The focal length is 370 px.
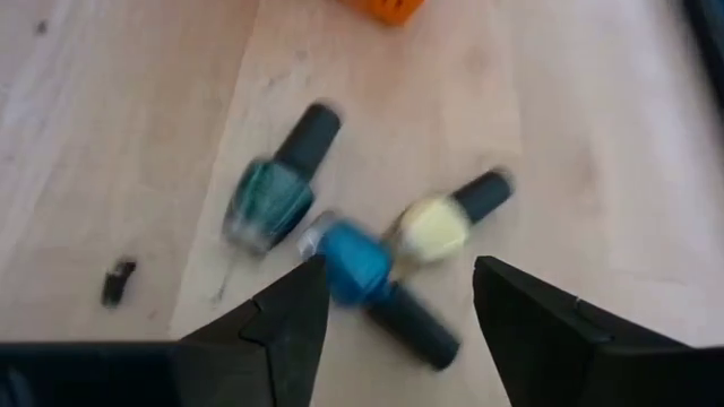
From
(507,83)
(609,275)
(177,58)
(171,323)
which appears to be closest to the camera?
(171,323)

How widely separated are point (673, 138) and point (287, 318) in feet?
0.898

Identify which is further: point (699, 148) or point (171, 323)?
point (699, 148)

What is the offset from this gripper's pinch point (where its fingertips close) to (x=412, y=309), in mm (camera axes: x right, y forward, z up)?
(6, 19, -17)

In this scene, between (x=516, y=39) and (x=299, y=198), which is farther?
(x=516, y=39)

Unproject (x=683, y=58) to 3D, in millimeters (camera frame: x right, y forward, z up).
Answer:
(239, 274, 111)

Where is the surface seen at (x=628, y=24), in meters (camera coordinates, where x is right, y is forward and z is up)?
(0.194, 0.269, 0.134)

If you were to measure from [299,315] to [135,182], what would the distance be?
0.089 metres

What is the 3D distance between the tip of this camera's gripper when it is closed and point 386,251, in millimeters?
19

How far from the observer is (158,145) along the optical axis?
13.3 cm

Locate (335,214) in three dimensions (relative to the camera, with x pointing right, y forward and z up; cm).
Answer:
(-1.1, 14.3, -0.3)

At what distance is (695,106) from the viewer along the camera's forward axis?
25.2cm

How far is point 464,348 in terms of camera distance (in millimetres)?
138

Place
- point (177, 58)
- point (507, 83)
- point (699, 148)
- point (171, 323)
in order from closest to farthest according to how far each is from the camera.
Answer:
point (171, 323) < point (177, 58) < point (507, 83) < point (699, 148)

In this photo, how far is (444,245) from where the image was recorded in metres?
0.134

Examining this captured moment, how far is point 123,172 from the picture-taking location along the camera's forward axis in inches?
4.97

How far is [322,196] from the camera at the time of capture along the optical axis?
5.70 inches

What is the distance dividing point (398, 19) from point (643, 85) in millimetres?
181

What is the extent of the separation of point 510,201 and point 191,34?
16.0 centimetres

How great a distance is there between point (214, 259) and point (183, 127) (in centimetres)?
5.3

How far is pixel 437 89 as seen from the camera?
186mm

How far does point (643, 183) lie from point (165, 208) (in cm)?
24.0

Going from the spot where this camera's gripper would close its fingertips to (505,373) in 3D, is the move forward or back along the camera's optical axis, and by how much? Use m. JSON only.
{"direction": "back", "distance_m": 0.021}

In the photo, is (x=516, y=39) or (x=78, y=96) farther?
(x=516, y=39)

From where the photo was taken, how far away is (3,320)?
102mm

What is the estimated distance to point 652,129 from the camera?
228mm

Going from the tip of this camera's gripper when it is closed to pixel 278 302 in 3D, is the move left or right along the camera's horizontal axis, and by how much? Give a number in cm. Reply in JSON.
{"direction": "left", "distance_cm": 2.8}
